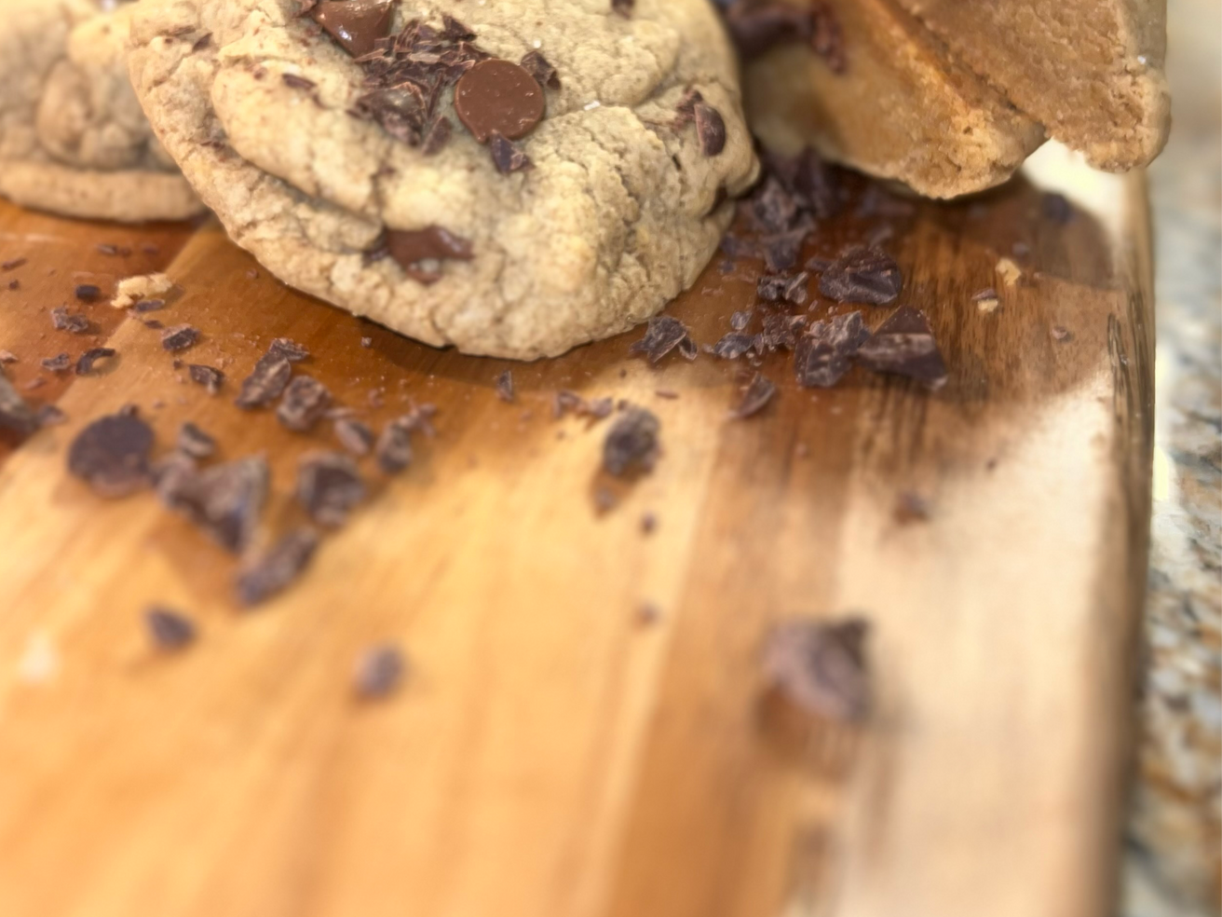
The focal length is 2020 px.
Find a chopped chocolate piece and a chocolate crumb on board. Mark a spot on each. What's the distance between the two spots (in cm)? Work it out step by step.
Chopped chocolate piece: at (820, 667), depth ≈ 19.4 cm
Chocolate crumb on board: at (217, 496), depth ≈ 21.1 cm
Gap in the image plane ≈ 6.3 cm
Depth gap = 21.1 - 19.4 = 1.7 cm
Distance = √(gap in the image plane² + depth gap²) = √(6.3² + 1.7²) = 6.5 cm
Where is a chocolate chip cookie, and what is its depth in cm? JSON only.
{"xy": [449, 103], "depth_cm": 23.3}
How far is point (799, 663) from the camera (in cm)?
19.5
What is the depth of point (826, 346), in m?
0.231
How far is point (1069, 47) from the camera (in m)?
0.237
